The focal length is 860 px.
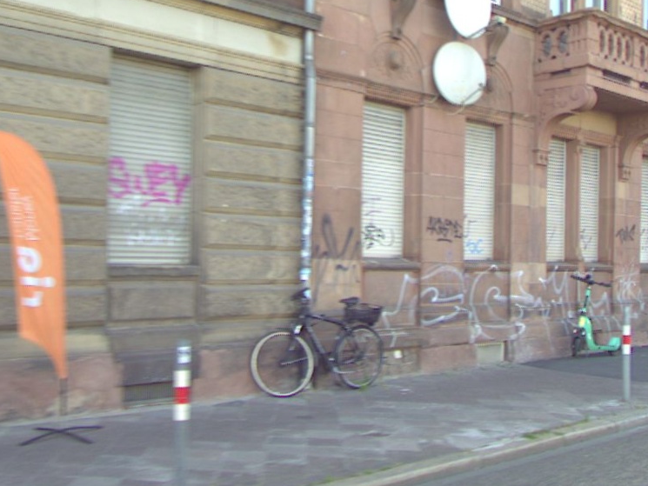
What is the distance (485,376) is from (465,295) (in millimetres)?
1409

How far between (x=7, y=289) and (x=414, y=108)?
618cm

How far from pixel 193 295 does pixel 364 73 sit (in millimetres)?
3506

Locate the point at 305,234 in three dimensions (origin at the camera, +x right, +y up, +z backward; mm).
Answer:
(-215, 92, -9479)

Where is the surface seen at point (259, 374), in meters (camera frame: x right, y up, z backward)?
(-0.68, -1.31, -8.90)

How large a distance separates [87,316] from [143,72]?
7.95 ft

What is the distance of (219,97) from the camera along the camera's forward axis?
882 cm

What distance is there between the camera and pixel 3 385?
278 inches

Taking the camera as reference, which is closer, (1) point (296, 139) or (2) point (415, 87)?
(1) point (296, 139)

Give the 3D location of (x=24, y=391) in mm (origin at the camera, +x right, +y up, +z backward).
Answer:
(-2570, -1230, -7164)

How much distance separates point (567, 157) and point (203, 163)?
767cm

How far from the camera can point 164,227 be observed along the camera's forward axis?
338 inches

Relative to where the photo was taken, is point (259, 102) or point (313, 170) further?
point (313, 170)

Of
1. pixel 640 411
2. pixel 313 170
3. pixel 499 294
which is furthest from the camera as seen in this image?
pixel 499 294

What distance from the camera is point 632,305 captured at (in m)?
15.4

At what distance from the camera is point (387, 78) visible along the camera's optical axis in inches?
427

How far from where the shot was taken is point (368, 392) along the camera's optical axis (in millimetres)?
9443

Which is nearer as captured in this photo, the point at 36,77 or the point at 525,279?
the point at 36,77

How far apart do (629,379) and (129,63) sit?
23.0ft

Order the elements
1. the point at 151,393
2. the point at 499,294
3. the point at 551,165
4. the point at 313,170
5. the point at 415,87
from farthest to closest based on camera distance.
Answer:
the point at 551,165 → the point at 499,294 → the point at 415,87 → the point at 313,170 → the point at 151,393

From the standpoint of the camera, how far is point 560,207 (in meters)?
14.4

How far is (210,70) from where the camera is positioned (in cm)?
874

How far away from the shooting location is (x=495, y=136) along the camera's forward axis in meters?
12.9
